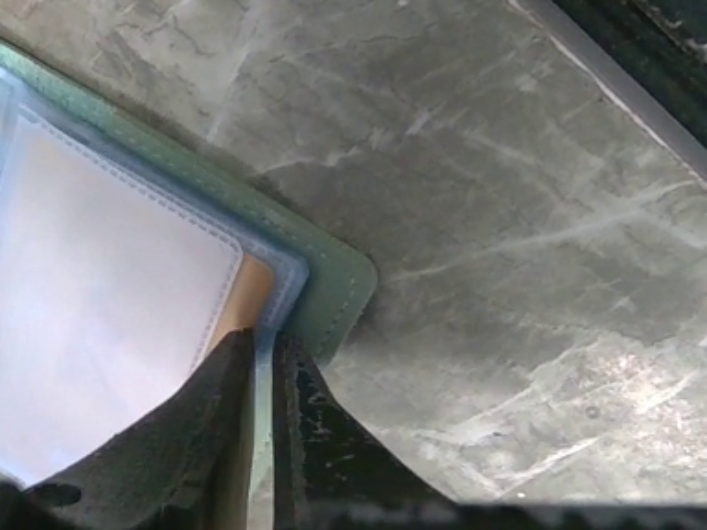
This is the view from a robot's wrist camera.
Query: How far do you reckon pixel (503,400) is from pixel (135,181) in m?
Result: 0.079
Query: How far do you reckon pixel (264,76) is from pixel (597,199) in m?
Result: 0.058
Query: How far do you reckon pixel (437,437) is from pixel (185,190) in m?
Result: 0.068
Query: Say the depth of pixel (185,190). (Unit: m)
Result: 0.148
Query: please estimate depth for pixel (264,76)
(Unit: m)
Result: 0.134
Query: What is the distance between the camera and pixel (503,400) in m?
Result: 0.147
Query: does pixel (597,199) sit further than 0.2 m away from the lens
Result: no
